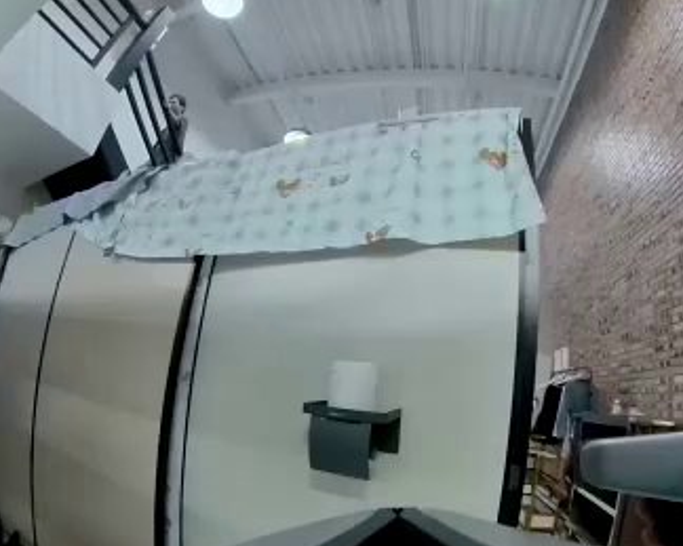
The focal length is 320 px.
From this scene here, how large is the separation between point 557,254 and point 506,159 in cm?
450.0

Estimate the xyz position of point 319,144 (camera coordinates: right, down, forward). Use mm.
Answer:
(-72, -399, 1007)

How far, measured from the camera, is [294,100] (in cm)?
530.0

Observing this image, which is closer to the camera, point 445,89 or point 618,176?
point 618,176

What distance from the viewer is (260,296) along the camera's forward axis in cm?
88.3

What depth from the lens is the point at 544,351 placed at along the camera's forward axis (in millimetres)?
3909

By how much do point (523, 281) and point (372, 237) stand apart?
1.134 feet

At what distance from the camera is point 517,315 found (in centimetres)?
56.7

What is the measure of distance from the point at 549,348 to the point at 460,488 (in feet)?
14.519

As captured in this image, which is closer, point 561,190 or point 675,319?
point 675,319

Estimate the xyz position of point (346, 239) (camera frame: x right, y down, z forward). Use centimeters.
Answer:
(1.2, -8.1, 78.3)

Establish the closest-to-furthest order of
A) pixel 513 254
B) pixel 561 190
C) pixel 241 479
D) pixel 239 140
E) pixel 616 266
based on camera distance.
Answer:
1. pixel 513 254
2. pixel 241 479
3. pixel 616 266
4. pixel 561 190
5. pixel 239 140

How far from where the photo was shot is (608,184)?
9.379 ft

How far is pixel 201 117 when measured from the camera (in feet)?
15.272

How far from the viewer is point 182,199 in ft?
3.692

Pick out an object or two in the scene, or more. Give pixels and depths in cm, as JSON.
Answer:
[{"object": "roll", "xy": [353, 382], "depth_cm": 64.7}]

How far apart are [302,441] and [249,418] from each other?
6.83 inches

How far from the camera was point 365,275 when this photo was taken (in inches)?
29.72
